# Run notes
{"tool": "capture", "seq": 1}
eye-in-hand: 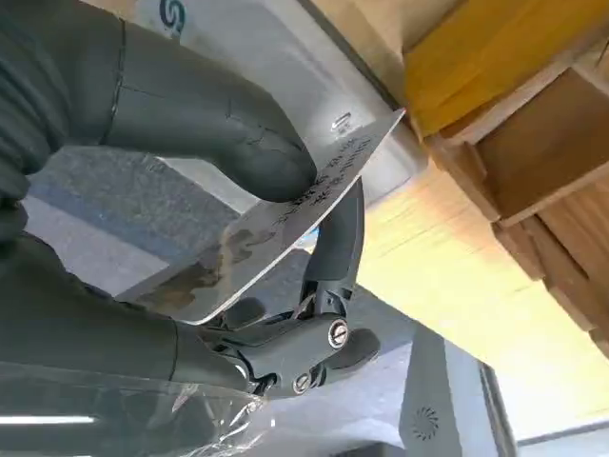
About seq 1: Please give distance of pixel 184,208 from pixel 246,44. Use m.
1.252 m
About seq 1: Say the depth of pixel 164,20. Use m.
0.144 m
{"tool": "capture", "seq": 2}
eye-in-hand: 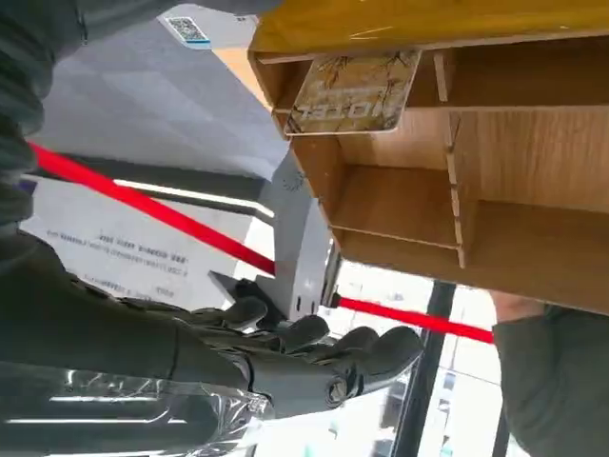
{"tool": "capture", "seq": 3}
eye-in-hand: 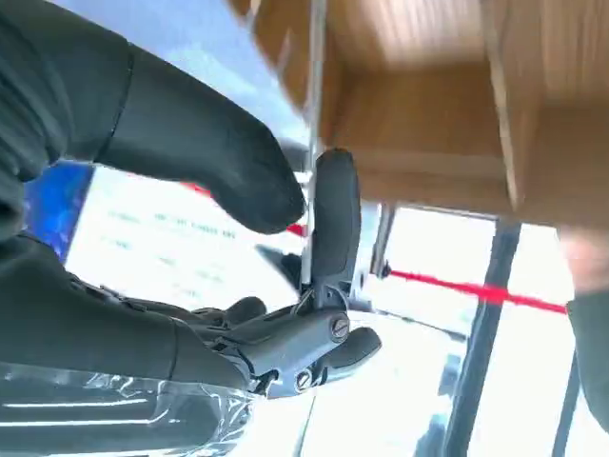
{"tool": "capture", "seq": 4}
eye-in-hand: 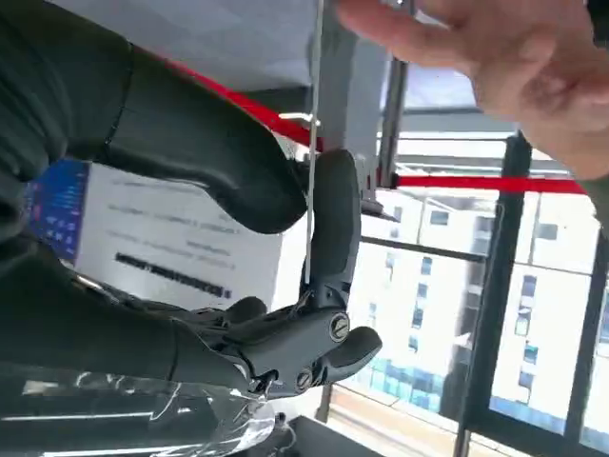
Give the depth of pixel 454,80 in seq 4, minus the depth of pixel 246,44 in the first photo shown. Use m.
2.641 m
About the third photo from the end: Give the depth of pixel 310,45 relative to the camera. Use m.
0.198 m
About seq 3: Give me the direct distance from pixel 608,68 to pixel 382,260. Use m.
1.516 m
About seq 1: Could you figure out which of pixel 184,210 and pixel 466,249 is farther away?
pixel 184,210
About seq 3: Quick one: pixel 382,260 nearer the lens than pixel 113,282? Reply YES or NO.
YES
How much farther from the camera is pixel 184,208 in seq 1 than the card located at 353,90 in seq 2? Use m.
1.160 m
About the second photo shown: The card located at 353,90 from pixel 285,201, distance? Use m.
1.303 m
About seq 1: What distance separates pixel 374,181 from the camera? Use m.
0.181 m
